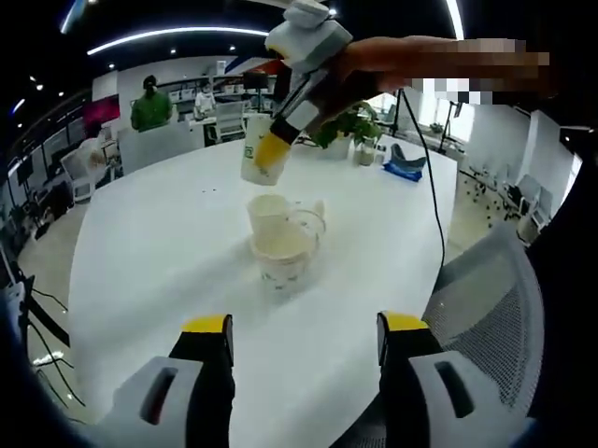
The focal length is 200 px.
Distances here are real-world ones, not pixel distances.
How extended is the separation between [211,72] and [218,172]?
529.6 centimetres

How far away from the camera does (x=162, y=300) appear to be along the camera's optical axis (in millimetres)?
243

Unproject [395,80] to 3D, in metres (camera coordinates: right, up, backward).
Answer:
(0.102, 0.159, -0.159)

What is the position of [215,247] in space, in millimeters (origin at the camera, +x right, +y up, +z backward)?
(-172, -47, -355)

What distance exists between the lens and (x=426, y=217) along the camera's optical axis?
0.502 m

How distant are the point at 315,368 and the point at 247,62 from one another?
6900 mm

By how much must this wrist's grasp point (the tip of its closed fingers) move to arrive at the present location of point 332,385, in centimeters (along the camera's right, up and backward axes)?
(3.6, -14.5, -5.3)

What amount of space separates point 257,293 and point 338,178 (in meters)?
0.498

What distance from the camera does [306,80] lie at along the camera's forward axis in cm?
18.6

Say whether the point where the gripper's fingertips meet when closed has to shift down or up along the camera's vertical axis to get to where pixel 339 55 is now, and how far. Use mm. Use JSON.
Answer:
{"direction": "up", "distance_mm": 215}

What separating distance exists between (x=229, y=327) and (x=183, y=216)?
43.3 cm

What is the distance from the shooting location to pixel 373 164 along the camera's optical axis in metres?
0.843

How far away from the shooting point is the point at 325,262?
1.140ft

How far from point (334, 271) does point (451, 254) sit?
74.91 inches

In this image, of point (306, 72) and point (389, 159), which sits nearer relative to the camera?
point (306, 72)

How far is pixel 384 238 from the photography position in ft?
1.358

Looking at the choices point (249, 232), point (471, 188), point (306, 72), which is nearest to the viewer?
point (306, 72)

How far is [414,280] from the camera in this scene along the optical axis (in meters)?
0.317

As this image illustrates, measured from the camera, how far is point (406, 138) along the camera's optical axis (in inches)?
125.07

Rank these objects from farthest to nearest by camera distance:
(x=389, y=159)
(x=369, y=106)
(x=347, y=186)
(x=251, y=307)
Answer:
(x=389, y=159) → (x=369, y=106) → (x=347, y=186) → (x=251, y=307)

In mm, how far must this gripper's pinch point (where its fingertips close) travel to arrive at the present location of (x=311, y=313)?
161

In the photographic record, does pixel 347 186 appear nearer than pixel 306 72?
No

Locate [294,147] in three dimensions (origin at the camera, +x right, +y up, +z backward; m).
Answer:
(-0.047, 0.388, -0.962)

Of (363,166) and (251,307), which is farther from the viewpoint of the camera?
(363,166)

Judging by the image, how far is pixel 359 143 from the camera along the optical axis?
0.837 meters

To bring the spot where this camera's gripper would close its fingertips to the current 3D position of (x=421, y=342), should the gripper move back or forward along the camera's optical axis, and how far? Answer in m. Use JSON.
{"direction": "back", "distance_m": 0.055}

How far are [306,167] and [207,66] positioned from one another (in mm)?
5510
